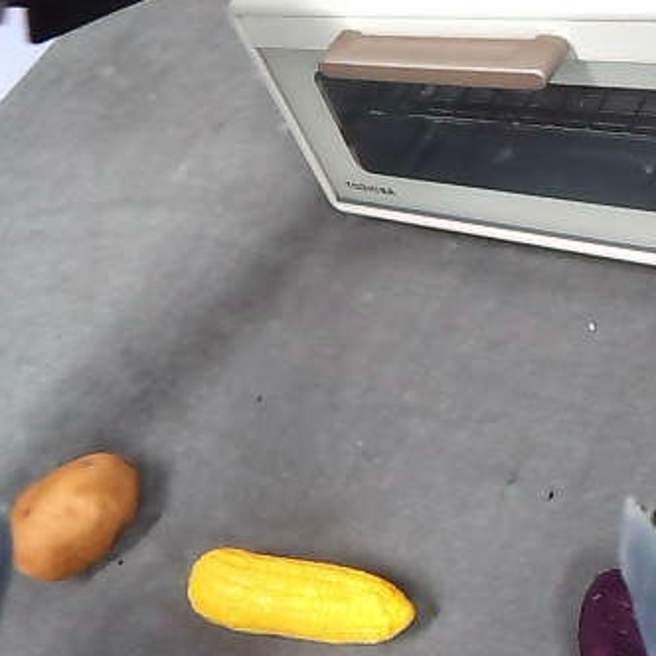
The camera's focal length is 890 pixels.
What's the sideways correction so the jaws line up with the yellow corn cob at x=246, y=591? 45 millimeters to the left.
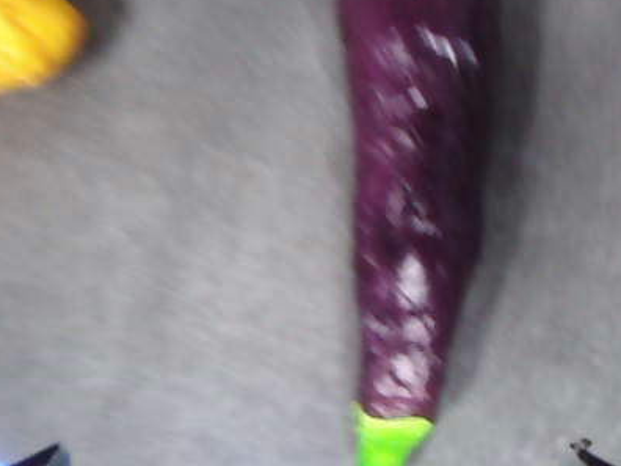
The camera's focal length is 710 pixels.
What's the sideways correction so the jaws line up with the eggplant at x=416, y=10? 24 millimeters to the right.
